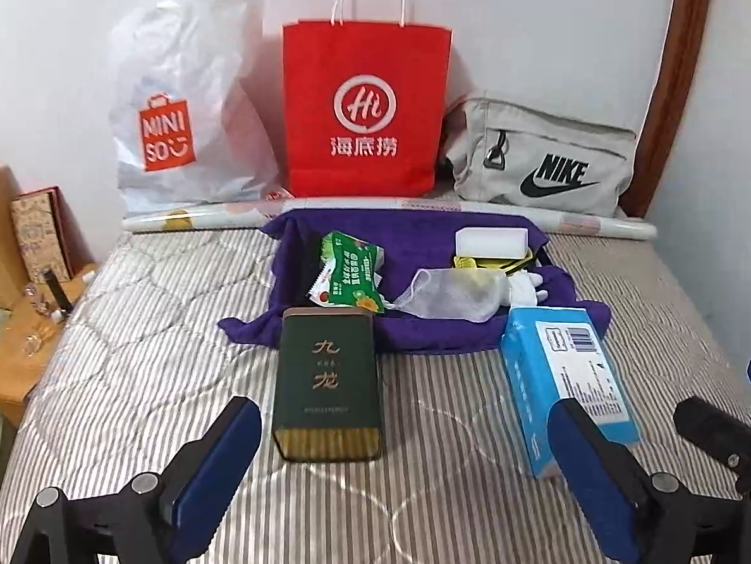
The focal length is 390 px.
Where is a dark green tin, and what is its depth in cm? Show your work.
Pixel: (329, 382)
Edges: (275, 384), (379, 384)
Size in the image = 379 − 275 = 104 px
Real size ≈ 7.9 cm
Distance from the camera = focal length × real size ÷ size in the image = 390 × 7.9 ÷ 104 = 29.6 cm
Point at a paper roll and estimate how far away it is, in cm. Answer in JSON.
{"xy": [208, 219], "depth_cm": 49.0}
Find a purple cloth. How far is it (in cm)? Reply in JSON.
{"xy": [411, 236], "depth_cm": 51.9}
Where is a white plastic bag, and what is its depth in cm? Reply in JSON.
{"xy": [183, 108], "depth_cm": 39.5}
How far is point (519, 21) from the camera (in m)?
0.52
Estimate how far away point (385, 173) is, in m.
0.57
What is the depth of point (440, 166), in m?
0.61
